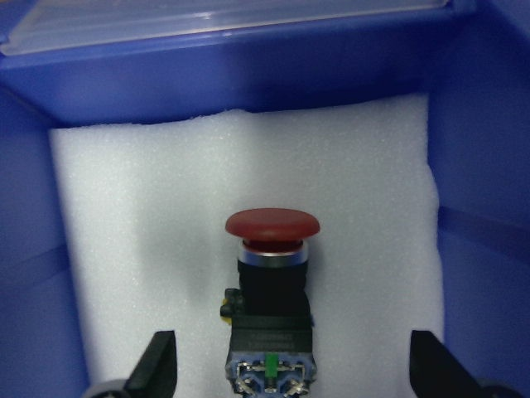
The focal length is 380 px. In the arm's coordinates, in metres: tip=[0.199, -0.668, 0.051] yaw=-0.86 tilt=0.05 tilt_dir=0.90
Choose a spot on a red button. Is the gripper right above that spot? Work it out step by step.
Red button: pixel (272, 283)
Where the gripper would land: (297, 338)
Gap right in the image ≈ -0.009 m
Gap up in the image ≈ 0.025 m
Image right, in the arm's axes = (cos(yaw), sin(yaw)) = (cos(-0.86), sin(-0.86)) = (0.652, -0.758)
Image up, in the arm's axes = (-sin(yaw), cos(yaw)) = (0.758, 0.652)
Move = gap right × image right + gap up × image up = -0.009 × (0.652, -0.758) + 0.025 × (0.758, 0.652) = (0.013, 0.023) m
Target = tip + move = (0.199, -0.668) + (0.013, 0.023) = (0.212, -0.645) m
Distance to move = √(0.013² + 0.023²) = 0.026 m
Lined up (within 0.02 m)? 0.026 ≥ 0.02, so no
